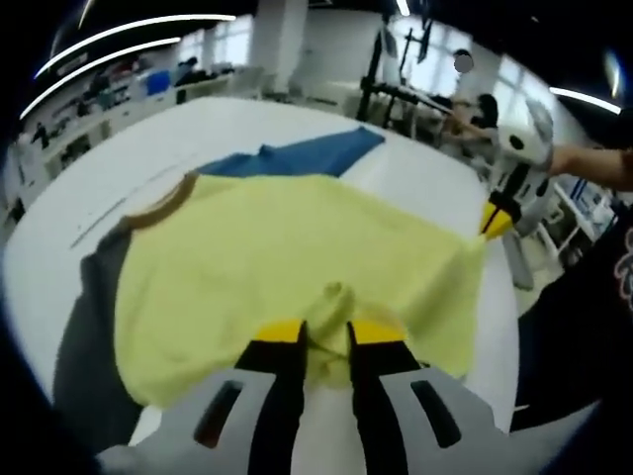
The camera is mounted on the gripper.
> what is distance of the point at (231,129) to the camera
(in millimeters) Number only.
413
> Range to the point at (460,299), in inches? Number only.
7.0
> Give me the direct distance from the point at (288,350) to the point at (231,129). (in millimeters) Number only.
486
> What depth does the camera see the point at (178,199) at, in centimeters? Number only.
20.8
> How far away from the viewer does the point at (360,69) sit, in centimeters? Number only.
331.2
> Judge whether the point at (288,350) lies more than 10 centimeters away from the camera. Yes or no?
no
